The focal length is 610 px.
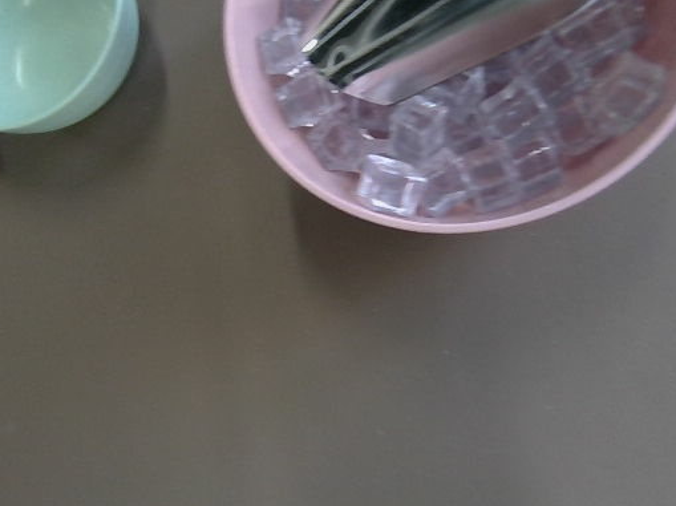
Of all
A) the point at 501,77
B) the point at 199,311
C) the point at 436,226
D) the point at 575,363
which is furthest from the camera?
the point at 199,311

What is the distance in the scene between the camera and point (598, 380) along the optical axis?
0.30 m

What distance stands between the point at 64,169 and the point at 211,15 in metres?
0.13

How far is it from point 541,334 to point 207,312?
0.18 m

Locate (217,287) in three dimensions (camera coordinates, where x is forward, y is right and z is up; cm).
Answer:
(35.4, -6.9, -2.0)

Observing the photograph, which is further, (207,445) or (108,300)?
(108,300)

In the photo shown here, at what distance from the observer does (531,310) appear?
0.32 m

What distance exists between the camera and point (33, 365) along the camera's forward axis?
0.38 m

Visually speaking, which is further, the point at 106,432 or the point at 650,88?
the point at 106,432

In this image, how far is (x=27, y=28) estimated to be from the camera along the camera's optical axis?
0.40m

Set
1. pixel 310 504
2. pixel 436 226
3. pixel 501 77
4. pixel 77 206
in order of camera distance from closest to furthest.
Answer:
pixel 436 226, pixel 501 77, pixel 310 504, pixel 77 206

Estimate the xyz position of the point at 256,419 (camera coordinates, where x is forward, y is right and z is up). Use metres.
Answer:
(0.341, -0.044, -0.091)

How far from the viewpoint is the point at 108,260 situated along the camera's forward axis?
1.218ft

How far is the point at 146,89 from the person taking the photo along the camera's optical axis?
0.38m

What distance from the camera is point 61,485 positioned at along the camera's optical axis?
36.4 cm

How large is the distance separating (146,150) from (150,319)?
0.10 meters

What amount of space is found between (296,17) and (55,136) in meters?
0.19

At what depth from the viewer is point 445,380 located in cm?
32.1

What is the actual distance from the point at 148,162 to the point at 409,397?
8.13 inches

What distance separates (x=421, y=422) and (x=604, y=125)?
0.17m

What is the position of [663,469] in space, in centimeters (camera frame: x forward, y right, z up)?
(29.5, 15.5, -10.3)

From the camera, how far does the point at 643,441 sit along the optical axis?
0.30 metres

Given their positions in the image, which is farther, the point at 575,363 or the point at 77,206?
the point at 77,206
